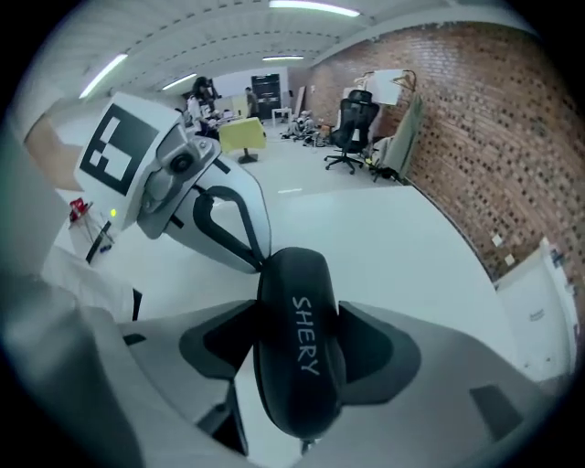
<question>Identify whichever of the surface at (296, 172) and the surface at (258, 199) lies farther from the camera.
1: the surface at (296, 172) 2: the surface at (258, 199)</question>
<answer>1</answer>
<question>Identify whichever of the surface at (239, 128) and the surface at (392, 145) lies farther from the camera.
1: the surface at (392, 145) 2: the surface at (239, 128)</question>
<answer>2</answer>
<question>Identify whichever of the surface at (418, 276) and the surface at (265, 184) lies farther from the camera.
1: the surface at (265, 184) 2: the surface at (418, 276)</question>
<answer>1</answer>
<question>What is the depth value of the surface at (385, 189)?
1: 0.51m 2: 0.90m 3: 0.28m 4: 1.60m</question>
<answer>3</answer>
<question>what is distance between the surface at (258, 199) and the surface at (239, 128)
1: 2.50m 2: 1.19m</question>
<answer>1</answer>
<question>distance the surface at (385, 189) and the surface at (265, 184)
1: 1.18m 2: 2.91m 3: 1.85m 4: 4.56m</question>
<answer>3</answer>
